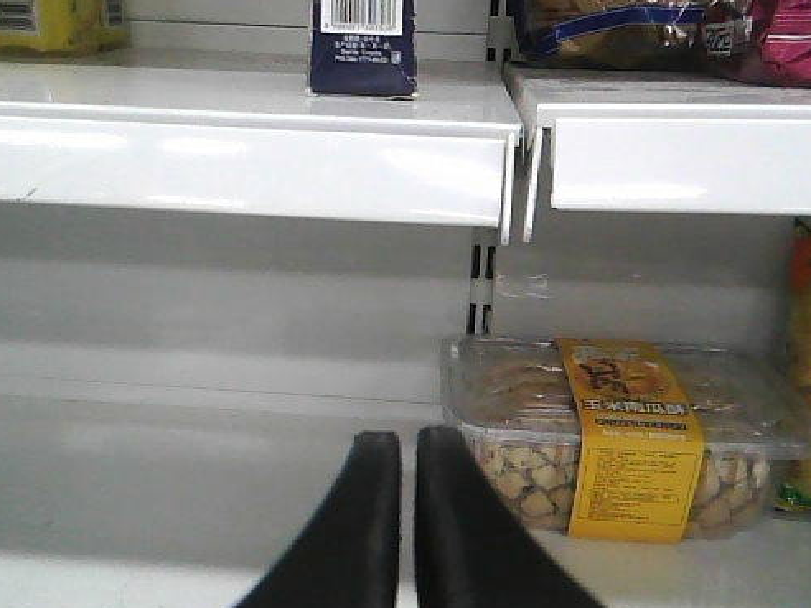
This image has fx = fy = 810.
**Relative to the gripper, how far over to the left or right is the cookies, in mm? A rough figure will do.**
For the cookies: 13mm to the left.

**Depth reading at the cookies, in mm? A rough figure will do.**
I'd estimate 309mm.

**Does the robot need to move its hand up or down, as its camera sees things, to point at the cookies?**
Up, in its own frame.

